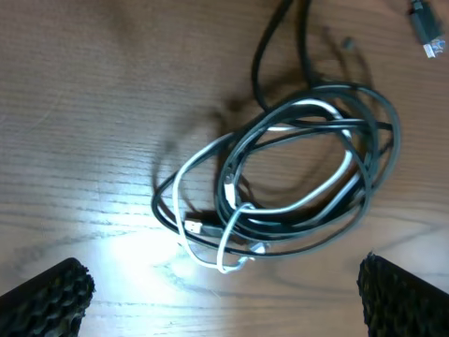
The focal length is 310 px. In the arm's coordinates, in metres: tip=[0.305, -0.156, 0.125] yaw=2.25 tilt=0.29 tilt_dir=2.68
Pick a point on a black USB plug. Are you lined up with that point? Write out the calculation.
Black USB plug: at (423, 18)
Spot straight below the gripper: (173, 154)
Gap right in the picture ≈ 0.186 m
Gap up in the picture ≈ 0.097 m
Picture right, in the arm's axes = (cos(yaw), sin(yaw)) = (cos(2.25), sin(2.25)) = (-0.628, 0.778)
Picture up, in the arm's axes = (-sin(yaw), cos(yaw)) = (-0.778, -0.628)
Move = gap right × picture right + gap up × picture up = 0.186 × (-0.628, 0.778) + 0.097 × (-0.778, -0.628) = (-0.192, 0.084) m
New position = tip + move = (0.305, -0.156) + (-0.192, 0.084) = (0.113, -0.072) m
Length of the move = √((-0.192)² + 0.084²) = 0.210 m
Lined up (within 0.02 m)? 0.210 ≥ 0.02, so no
